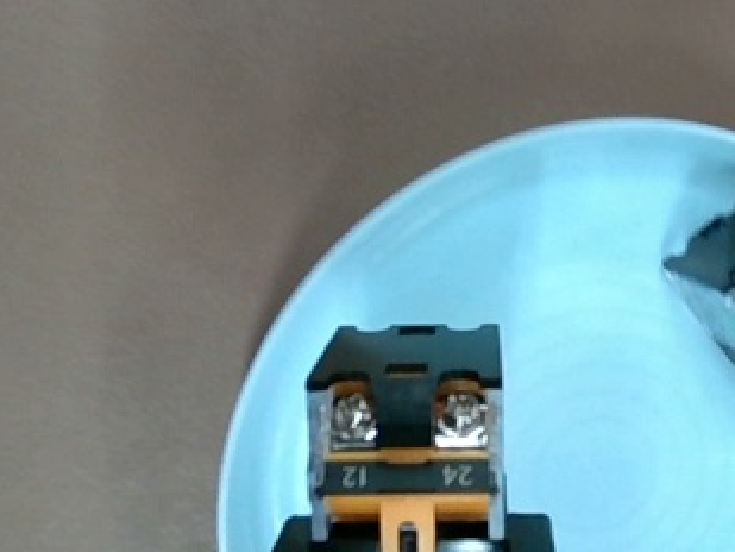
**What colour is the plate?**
Light blue

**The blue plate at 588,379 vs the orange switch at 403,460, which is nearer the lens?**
orange switch

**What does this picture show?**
An orange and black electrical part with two metal screws is over a light blue plate on a brownish surface, with a dark object partly in view at the right.

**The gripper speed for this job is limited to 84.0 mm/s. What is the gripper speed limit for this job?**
The gripper speed limit is 84.0 mm/s.

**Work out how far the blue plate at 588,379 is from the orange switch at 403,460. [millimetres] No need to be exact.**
104

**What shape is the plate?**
Round

